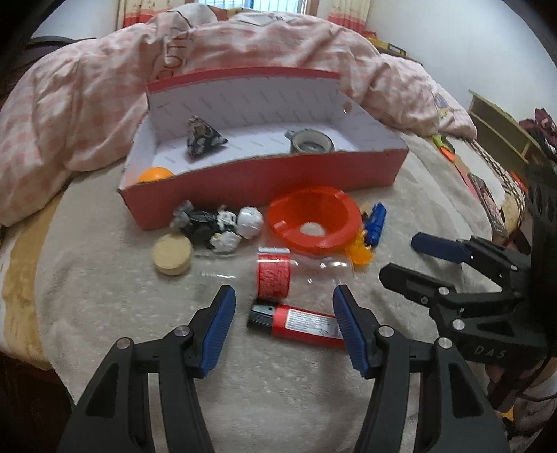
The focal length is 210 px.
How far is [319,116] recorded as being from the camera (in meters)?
0.303

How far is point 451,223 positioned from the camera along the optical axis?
20.5cm

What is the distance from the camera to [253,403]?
3.66 inches

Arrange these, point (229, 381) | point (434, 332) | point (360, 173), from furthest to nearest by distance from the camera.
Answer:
point (360, 173) > point (434, 332) > point (229, 381)

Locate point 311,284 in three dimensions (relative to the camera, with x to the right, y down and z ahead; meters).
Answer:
(0.019, 0.034, 0.140)

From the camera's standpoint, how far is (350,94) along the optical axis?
11.14 inches

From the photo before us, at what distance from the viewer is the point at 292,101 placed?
0.268 metres

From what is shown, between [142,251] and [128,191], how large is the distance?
4.9cm

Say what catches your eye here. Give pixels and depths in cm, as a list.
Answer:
- red lighter (299,322): 11.7 cm

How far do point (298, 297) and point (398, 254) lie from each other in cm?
10.1

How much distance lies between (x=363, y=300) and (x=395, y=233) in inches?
3.17

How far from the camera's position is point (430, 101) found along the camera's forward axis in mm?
360

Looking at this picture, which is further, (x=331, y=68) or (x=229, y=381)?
(x=331, y=68)

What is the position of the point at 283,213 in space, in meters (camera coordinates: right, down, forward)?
(0.000, -0.015, 0.160)

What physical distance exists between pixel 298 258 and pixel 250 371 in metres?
0.075

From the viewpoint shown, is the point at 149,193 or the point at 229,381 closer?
the point at 229,381

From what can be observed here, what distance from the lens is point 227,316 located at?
3.98 inches

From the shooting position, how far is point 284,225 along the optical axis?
0.485 ft
